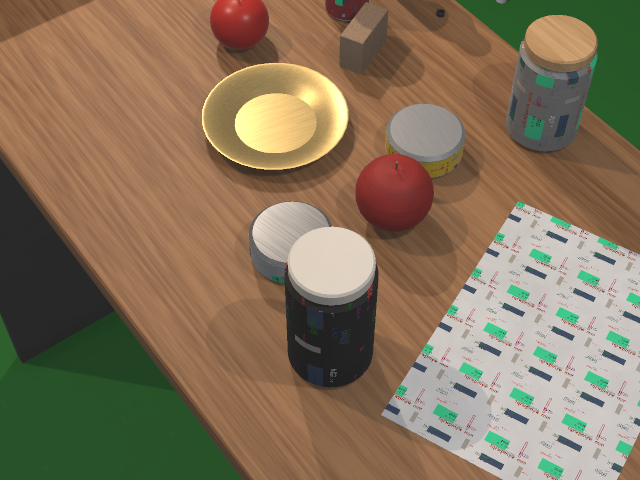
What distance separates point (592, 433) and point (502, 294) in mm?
167

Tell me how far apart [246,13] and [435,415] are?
52.3 centimetres

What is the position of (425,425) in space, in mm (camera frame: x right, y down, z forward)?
(96, 170, 1007)

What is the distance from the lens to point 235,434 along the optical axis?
100.1 centimetres

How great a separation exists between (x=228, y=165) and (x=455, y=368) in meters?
0.342

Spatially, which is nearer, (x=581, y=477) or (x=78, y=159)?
(x=581, y=477)

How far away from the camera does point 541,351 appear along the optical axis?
3.459 feet

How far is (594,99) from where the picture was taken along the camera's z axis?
2549 mm

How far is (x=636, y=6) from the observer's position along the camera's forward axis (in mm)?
2744

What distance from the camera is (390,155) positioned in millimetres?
1115

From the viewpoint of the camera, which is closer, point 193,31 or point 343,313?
point 343,313

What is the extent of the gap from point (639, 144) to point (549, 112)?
1.396 m

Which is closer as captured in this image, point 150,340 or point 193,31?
point 150,340

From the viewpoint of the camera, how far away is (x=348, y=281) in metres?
0.920

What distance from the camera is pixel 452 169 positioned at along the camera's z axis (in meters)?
1.186

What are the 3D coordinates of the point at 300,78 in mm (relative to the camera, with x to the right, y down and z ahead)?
(-22, -185, 1259)

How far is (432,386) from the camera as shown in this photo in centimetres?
103.1
